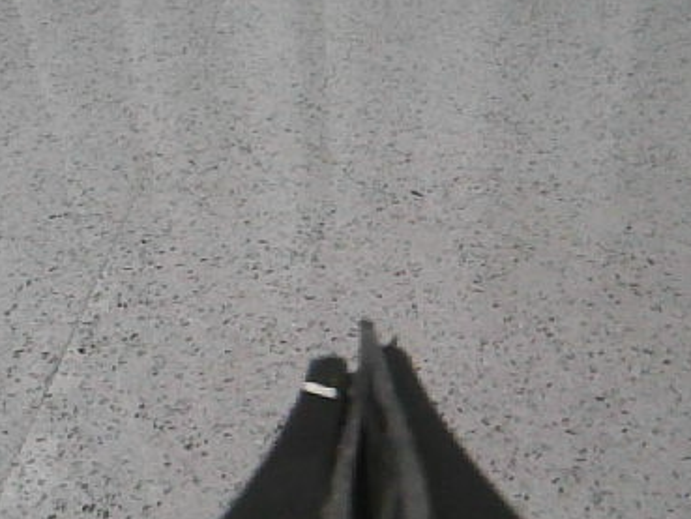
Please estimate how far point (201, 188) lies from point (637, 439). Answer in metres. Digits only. 0.210
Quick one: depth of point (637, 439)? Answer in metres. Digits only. 0.302
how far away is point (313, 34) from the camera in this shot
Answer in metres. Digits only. 0.518
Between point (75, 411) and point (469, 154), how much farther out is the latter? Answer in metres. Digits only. 0.107
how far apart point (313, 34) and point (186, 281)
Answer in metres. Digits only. 0.211
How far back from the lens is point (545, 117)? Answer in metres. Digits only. 0.447
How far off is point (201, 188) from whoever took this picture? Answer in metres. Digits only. 0.410
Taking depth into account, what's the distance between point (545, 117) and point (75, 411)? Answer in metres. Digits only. 0.258
